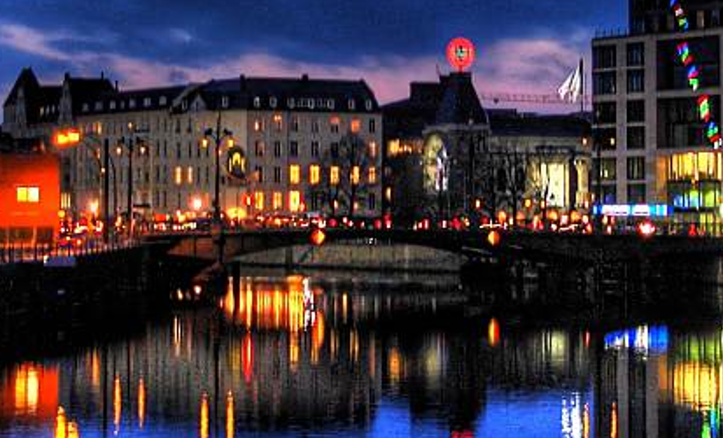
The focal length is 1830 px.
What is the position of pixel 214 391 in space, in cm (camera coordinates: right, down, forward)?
(-609, 714, 7636)

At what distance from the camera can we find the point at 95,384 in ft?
256

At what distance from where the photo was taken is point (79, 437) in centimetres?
6187

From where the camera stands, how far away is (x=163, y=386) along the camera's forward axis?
257 ft

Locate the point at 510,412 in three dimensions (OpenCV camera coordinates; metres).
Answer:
(5.59, 7.26, 69.07)

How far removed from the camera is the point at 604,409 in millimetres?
69083

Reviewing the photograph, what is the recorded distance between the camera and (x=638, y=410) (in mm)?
68003

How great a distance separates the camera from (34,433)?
204ft

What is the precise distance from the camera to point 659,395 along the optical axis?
7286cm

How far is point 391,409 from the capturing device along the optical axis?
70.7 meters

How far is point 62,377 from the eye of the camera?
80391 mm
